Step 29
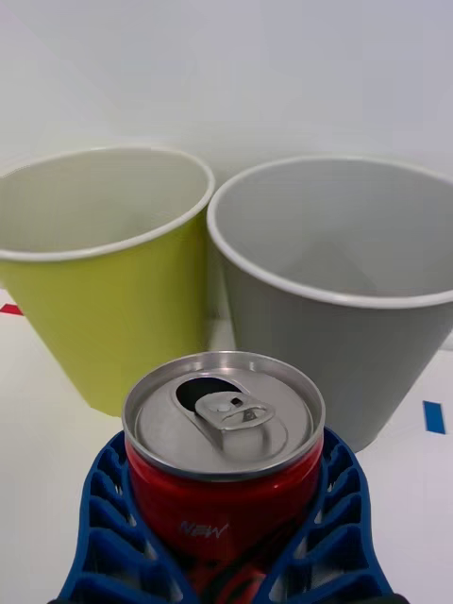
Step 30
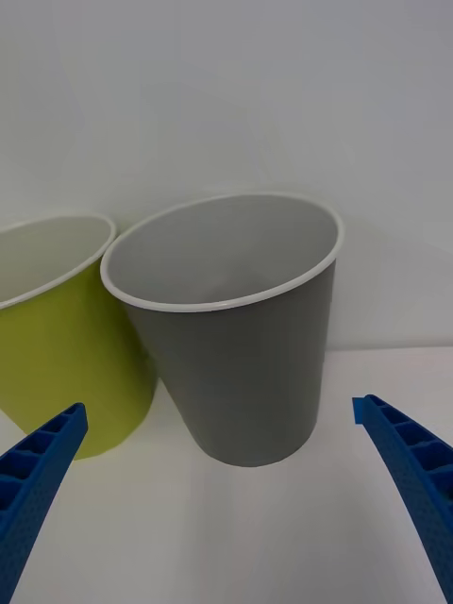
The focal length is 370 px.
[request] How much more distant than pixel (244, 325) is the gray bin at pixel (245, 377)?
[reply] Approximately 0.045 metres.
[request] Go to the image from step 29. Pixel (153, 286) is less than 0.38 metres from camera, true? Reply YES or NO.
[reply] YES.
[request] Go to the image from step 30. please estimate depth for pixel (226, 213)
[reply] Approximately 0.391 metres.
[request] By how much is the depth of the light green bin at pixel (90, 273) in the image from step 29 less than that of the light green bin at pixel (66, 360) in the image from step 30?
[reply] 0.092 metres.
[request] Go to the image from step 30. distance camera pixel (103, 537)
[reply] Approximately 0.353 metres.
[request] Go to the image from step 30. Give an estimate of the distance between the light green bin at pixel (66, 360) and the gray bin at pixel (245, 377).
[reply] Approximately 0.168 metres.
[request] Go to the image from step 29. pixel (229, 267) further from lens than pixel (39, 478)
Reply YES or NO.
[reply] NO.
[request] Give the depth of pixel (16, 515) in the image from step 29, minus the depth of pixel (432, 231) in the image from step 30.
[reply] -0.068 metres.
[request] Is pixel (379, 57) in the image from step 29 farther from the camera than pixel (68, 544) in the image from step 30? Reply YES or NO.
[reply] NO.
